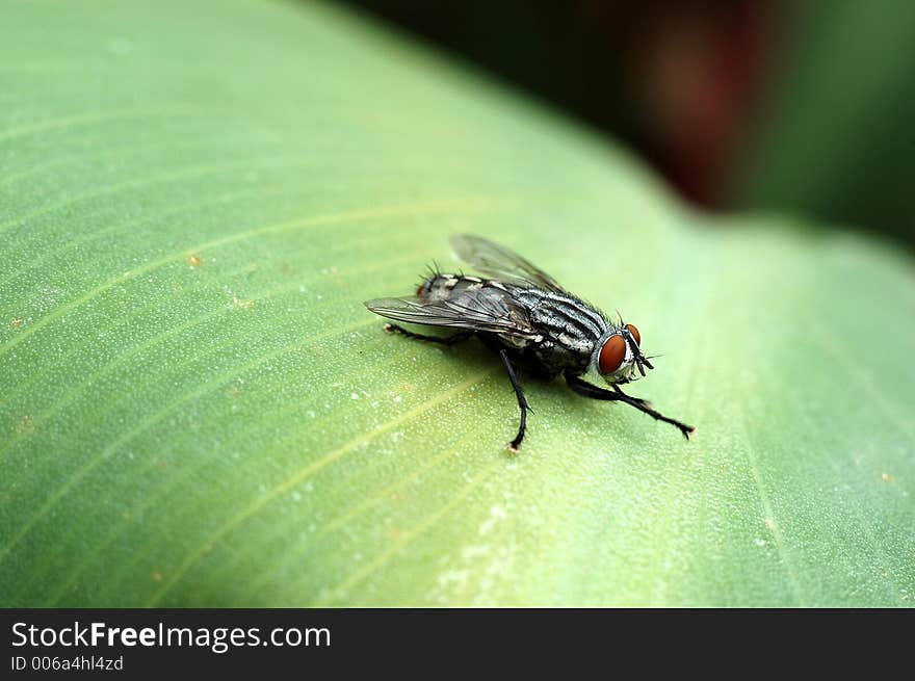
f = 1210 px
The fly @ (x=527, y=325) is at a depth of 5 cm.
